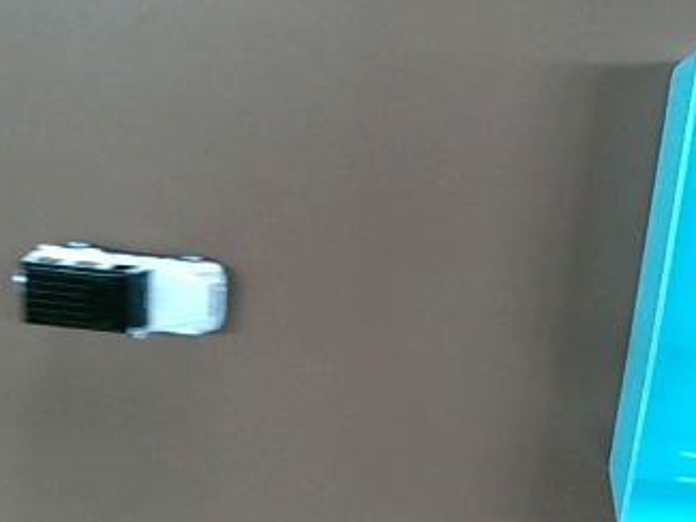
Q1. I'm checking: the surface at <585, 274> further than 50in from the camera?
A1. nope

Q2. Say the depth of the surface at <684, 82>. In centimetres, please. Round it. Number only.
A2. 47

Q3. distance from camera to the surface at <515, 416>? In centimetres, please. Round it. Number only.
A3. 59

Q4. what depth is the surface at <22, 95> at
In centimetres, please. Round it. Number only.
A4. 60

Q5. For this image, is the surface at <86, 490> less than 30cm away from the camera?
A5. nope

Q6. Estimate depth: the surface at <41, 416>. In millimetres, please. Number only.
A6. 641

